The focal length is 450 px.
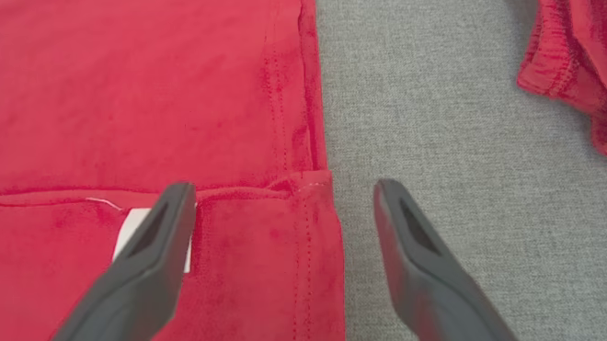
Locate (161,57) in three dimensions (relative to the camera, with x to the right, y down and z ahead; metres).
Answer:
(-0.071, -0.057, 0.223)

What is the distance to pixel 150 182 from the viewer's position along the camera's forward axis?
191 millimetres

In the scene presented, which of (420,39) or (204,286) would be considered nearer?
(204,286)

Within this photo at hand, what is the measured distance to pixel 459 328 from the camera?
7.1 centimetres

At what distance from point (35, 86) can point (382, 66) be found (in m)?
0.170

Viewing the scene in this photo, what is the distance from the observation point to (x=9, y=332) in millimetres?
165

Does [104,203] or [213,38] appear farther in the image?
[213,38]

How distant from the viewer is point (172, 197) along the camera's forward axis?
0.338 ft

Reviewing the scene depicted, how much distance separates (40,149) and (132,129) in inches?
1.69

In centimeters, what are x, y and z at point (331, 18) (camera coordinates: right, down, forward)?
(1.5, -7.9, 23.2)

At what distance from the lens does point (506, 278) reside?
0.172 m

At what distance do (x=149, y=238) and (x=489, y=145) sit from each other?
0.512 feet

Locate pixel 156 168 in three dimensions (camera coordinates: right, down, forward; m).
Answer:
(-0.064, -0.001, 0.194)

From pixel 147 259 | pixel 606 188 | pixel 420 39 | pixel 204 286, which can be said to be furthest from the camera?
pixel 420 39

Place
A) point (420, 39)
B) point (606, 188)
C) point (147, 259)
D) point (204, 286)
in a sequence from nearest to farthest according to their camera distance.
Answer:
point (147, 259), point (204, 286), point (606, 188), point (420, 39)

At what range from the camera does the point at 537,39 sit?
0.203 meters

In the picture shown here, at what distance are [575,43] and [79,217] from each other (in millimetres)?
217

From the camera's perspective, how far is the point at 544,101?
205 mm

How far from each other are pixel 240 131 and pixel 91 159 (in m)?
0.067

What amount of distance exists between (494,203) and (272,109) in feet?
0.342

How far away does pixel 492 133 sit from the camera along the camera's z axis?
198 millimetres

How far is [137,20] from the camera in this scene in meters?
0.235

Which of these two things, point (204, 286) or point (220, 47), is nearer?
point (204, 286)
